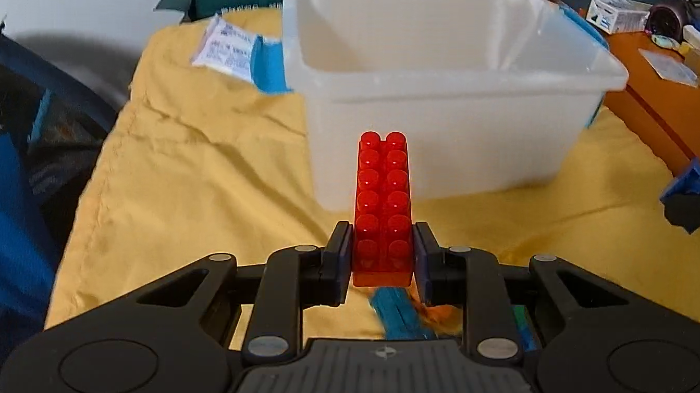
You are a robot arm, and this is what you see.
> farther from camera: the yellow cloth at (199, 170) or the orange box at (679, 113)?
orange box
> Which is closest to the camera between the white plastic bin at (434, 108) and the long red studded brick at (383, 206)?
long red studded brick
> Judging by the image, how wide do you think the long red studded brick at (383, 206) is (inches)? Number only.
0.9
